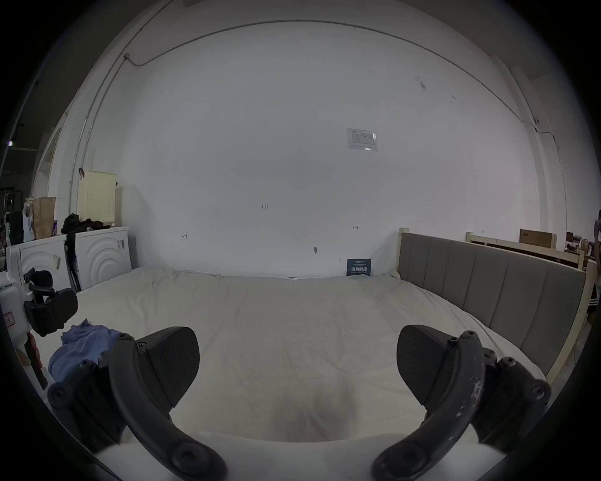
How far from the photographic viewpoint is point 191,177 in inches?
43.78

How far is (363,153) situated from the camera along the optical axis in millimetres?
1104

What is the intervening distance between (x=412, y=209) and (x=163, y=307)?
1623 mm

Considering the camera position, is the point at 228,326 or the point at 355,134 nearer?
the point at 228,326

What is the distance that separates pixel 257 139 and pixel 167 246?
42.14 inches

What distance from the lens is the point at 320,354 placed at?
43.2 centimetres

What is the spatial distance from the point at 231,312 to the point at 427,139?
5.931 feet

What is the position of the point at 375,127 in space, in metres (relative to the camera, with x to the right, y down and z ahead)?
(0.557, -0.849, 1.076)

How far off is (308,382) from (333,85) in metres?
1.715

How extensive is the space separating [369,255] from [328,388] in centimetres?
99.5

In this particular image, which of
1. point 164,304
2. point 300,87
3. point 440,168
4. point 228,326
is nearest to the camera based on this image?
point 228,326

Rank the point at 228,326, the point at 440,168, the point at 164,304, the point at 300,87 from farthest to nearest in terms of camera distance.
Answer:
the point at 440,168
the point at 300,87
the point at 164,304
the point at 228,326

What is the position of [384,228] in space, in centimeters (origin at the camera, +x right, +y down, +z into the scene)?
(58.8, -9.0, 116.4)

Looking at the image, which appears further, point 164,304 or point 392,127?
point 392,127

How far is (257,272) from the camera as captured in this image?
1.188 m

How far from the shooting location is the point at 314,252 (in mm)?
1178

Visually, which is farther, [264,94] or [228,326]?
[264,94]

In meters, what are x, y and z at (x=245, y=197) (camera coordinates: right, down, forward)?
(-0.368, -0.295, 1.134)

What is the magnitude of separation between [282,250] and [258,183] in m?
0.480

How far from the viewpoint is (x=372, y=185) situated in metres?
1.131

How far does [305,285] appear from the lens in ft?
3.259

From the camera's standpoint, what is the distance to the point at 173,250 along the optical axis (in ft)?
3.841

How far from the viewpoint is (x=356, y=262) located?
1188mm
